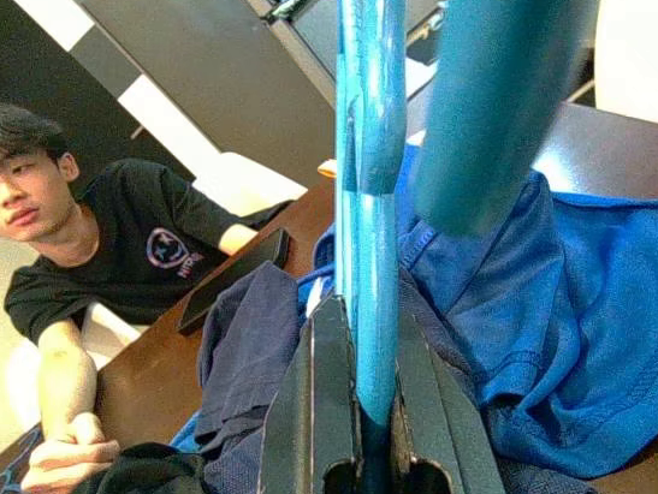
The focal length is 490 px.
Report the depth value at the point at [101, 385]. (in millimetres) Somewhere near 701 millimetres.
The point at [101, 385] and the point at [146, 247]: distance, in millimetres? I'd say 280 millimetres.
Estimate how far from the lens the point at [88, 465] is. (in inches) Estimated at 16.6 inches.
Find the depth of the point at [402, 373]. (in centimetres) 7.7 centimetres, roughly.
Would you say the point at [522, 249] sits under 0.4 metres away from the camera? yes
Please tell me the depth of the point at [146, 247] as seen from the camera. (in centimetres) It's 89.3 centimetres away.
